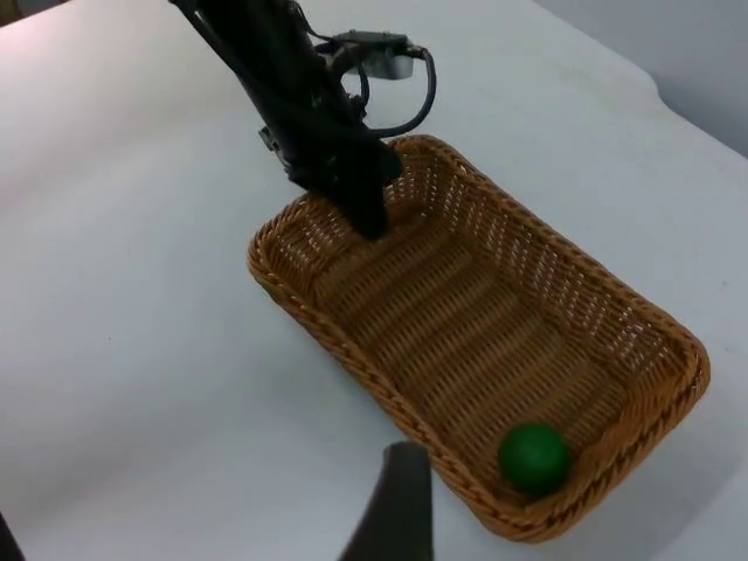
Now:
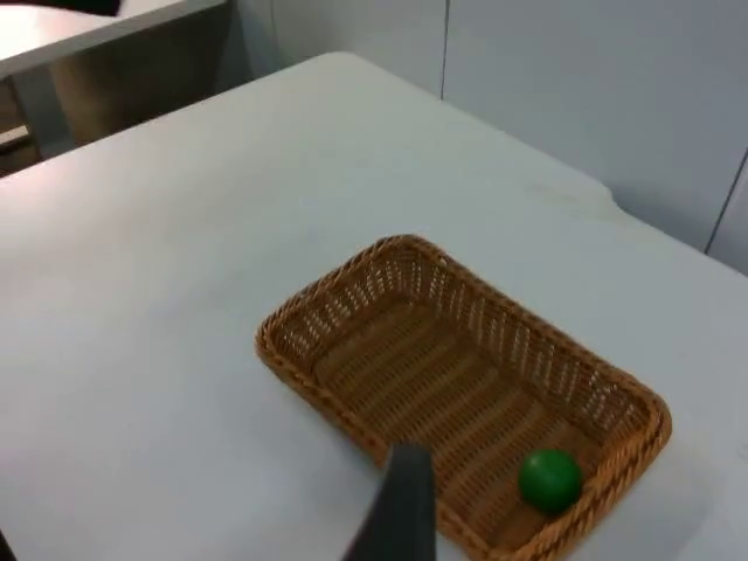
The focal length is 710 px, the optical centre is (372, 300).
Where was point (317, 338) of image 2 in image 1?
[317, 251]
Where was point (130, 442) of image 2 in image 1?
[109, 360]
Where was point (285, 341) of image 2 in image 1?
[282, 255]
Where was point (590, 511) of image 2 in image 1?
[613, 469]
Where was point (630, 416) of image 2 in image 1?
[663, 359]
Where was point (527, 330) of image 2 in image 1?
[554, 254]
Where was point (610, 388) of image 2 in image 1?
[643, 326]
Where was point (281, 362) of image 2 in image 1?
[275, 281]
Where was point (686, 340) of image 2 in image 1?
[728, 267]
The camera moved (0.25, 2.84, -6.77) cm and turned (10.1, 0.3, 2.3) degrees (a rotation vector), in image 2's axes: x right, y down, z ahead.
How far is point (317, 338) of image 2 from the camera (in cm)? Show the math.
Same point in image 1: (317, 251)
Lens distortion: small
Corrected for the turn = (317, 251) rotated by (-10.1, -0.3, -2.3) degrees = (314, 379)
Disparity in y = 379 - 338 = 41 px
Pixels from centre = 379 - 300 = 79 px
Depth = (focal length * move down - pixels from centre * move ahead) / disparity = (710 * 2.84 - 79 * (-6.77)) / 41 = (2016.4 - (-534.83)) / 41 = 2551.23 / 41 = 62.2 cm
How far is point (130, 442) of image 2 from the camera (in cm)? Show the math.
Same point in image 1: (109, 360)
Lens distortion: small
Corrected for the turn = (109, 360) rotated by (-10.1, -0.3, -2.3) degrees = (101, 501)
Disparity in y = 501 - 442 = 59 px
Pixels from centre = 501 - 300 = 201 px
Depth = (focal length * move down - pixels from centre * move ahead) / disparity = (710 * 2.84 - 201 * (-6.77)) / 59 = (2016.4 - (-1360.77)) / 59 = 3377.17 / 59 = 57.2 cm
